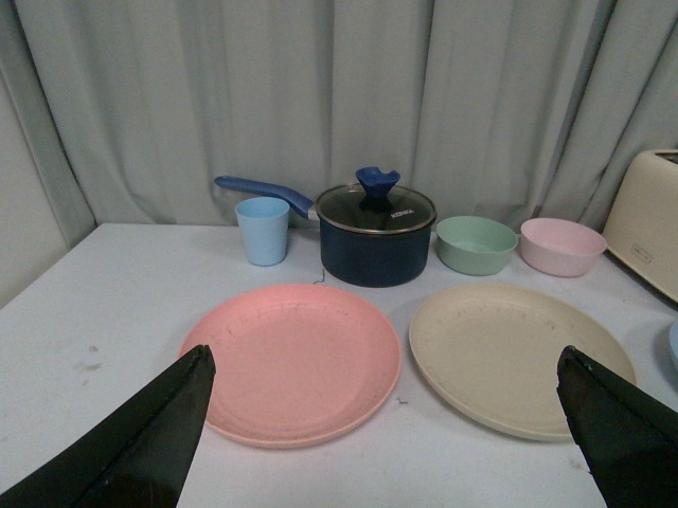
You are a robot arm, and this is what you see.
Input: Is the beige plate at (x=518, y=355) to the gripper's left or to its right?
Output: Right
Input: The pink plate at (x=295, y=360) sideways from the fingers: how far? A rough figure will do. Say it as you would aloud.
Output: Left by six centimetres
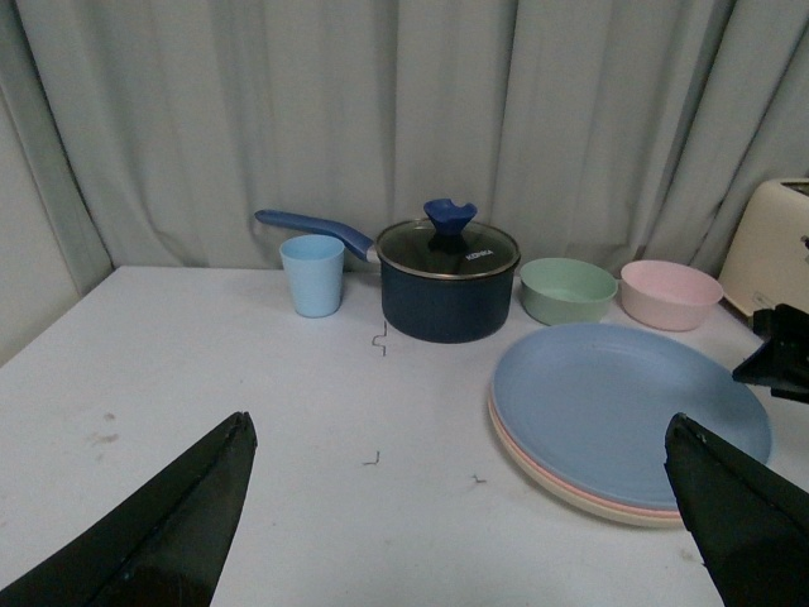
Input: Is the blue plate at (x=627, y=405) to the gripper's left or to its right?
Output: Right
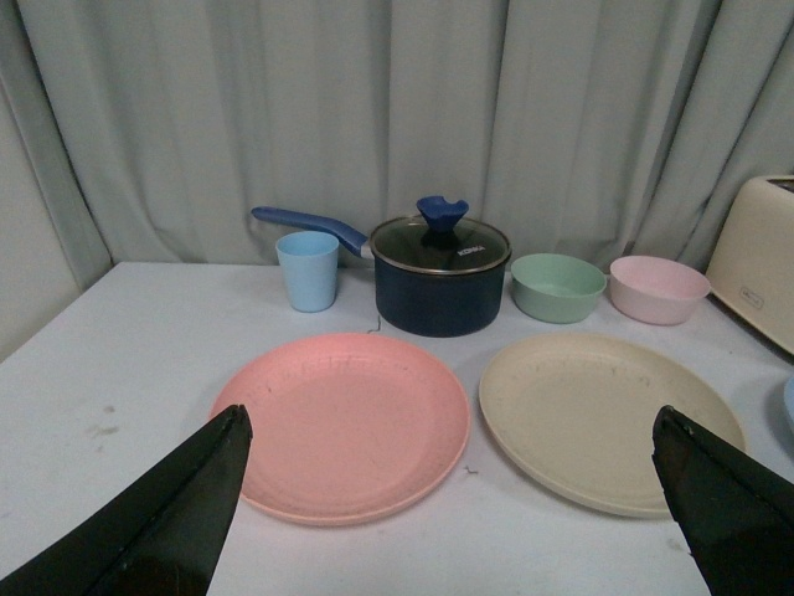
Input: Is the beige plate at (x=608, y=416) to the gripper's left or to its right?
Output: Right
